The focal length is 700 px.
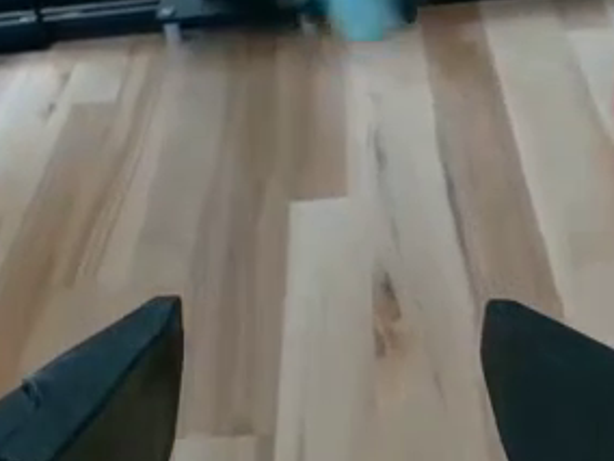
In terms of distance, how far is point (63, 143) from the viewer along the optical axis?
48.3 cm

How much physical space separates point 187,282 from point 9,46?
0.324m

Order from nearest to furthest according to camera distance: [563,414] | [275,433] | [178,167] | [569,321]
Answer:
[563,414]
[275,433]
[569,321]
[178,167]

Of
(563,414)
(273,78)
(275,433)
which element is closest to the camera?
(563,414)

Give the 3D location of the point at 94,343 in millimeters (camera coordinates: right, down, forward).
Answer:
(-26, 14, 86)

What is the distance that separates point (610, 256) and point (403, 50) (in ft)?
0.737

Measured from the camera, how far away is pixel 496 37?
508mm

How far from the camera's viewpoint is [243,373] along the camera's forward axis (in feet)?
1.111

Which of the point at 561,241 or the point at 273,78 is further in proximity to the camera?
the point at 273,78

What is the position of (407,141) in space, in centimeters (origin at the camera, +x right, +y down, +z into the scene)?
(6.3, -5.6, 44.0)

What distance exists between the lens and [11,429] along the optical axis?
2.53 inches

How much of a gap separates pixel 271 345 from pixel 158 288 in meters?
0.075

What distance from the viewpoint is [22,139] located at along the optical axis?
0.490 metres

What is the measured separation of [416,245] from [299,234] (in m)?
0.065

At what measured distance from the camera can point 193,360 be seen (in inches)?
13.68

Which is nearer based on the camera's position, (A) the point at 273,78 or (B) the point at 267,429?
(B) the point at 267,429

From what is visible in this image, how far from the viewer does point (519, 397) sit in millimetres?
94

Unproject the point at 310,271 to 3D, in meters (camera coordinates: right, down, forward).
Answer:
(0.001, 0.022, 0.378)

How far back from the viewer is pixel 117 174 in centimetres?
45.2

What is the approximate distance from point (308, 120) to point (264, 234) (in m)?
0.105

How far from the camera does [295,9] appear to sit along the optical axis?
20.98 inches

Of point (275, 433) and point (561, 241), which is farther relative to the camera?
point (561, 241)

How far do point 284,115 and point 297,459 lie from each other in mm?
245
